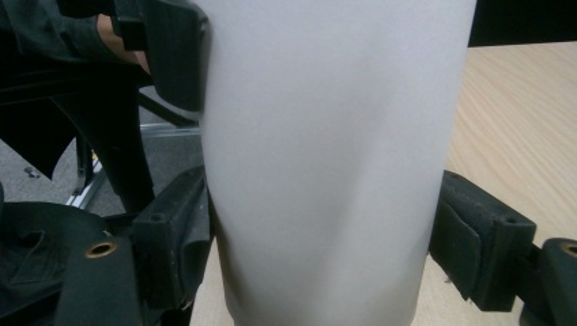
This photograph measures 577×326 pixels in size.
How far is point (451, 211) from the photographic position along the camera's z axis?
0.251ft

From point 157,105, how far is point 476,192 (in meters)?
1.332

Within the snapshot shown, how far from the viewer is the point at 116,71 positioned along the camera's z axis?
0.318 metres

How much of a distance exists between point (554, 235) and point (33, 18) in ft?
1.489

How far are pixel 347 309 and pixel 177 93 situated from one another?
6.7 cm

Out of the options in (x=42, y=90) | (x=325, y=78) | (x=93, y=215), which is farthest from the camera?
(x=93, y=215)

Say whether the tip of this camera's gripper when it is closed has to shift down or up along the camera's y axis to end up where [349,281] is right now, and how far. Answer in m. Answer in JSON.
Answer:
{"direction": "down", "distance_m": 0.023}

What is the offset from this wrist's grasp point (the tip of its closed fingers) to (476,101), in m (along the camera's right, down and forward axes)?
(0.210, -0.078, 0.228)

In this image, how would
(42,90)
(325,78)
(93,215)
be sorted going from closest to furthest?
(325,78)
(42,90)
(93,215)

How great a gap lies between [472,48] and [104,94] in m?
0.496

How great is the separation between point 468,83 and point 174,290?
411 millimetres

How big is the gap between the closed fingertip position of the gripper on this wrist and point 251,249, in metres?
0.046

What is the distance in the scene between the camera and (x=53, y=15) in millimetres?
245

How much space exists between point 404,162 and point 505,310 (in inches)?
1.73

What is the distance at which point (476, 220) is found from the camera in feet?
0.230

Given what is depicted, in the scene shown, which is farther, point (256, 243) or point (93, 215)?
point (93, 215)

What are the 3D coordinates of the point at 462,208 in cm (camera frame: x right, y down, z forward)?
(4.4, 1.2, 7.5)

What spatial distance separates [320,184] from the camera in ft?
0.204

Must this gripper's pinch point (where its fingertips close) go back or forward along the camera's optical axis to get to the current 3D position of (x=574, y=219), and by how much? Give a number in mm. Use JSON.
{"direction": "forward", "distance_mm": 116}

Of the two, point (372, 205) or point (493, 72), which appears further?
point (493, 72)

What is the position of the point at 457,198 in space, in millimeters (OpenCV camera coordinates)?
(44, 9, 76)

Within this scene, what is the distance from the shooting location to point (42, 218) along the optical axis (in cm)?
31.0

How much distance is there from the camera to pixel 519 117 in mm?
316

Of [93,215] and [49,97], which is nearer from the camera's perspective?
[49,97]

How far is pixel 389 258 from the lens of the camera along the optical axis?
0.073 m

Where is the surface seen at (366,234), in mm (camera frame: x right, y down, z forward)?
(18, 16, 68)

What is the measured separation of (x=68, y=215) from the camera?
0.325 metres
